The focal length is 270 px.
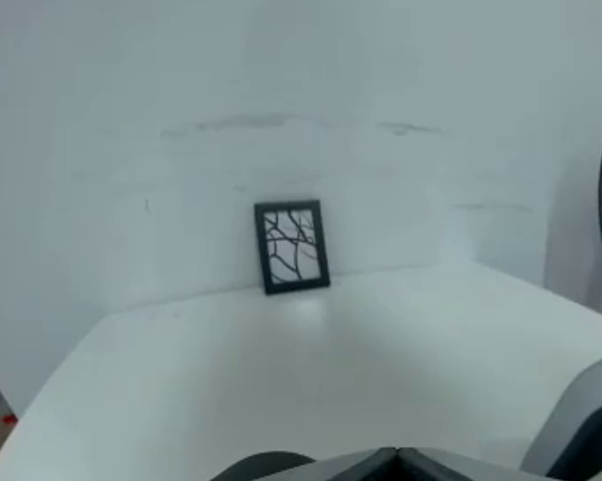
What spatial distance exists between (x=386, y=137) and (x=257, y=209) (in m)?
0.269

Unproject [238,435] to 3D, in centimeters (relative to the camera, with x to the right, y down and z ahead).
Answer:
(-5.8, 14.4, 17.7)

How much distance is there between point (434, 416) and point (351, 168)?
43.4 centimetres

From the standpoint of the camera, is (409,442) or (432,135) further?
(432,135)

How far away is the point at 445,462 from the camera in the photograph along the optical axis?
0.064m

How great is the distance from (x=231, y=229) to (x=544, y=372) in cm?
50.0

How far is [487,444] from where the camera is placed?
11.7cm

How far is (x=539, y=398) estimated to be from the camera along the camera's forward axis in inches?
5.48

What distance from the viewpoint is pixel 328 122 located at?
0.482 metres

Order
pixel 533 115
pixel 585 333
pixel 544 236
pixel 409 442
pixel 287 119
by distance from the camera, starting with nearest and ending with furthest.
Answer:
pixel 409 442
pixel 585 333
pixel 287 119
pixel 533 115
pixel 544 236

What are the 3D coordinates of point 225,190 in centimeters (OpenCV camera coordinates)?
(-12.6, -8.6, 48.1)

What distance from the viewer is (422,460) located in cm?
6.9

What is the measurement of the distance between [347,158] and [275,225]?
0.577ft

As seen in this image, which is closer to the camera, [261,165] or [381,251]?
[261,165]

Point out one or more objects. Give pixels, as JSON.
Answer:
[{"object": "case", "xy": [248, 476]}]

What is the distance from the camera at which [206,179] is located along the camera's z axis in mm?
474

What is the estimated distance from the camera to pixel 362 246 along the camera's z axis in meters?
0.520

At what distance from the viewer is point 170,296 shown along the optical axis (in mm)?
491
